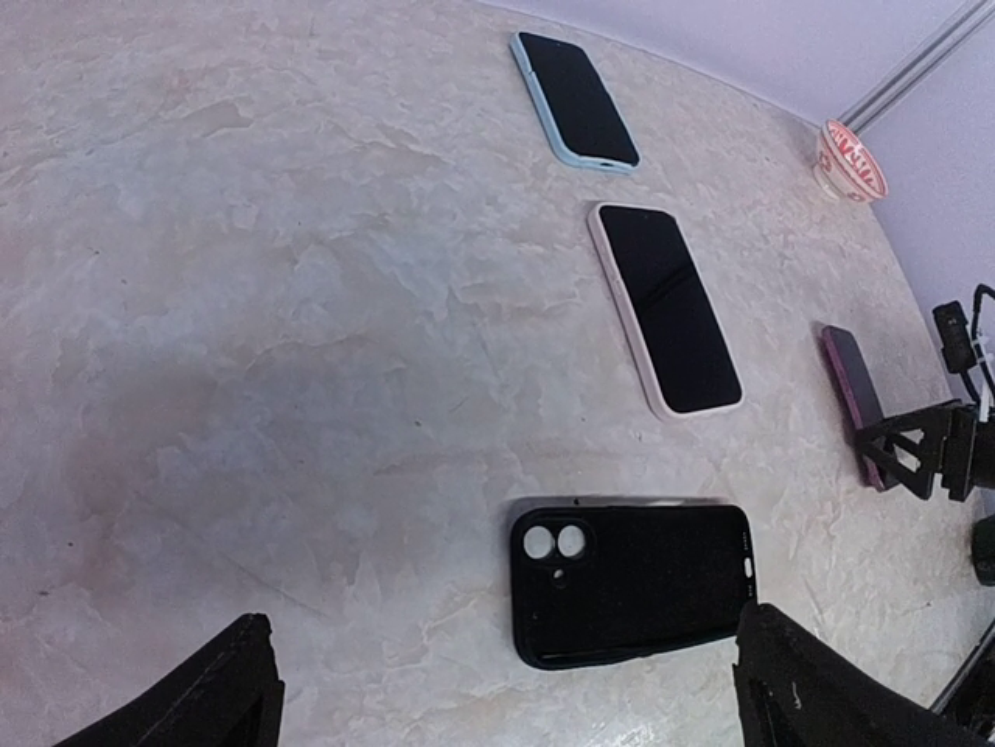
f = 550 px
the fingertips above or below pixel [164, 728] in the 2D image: above
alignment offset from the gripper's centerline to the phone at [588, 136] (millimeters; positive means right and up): (66, 80)
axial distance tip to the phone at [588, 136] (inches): 13.8
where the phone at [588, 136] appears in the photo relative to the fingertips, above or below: above
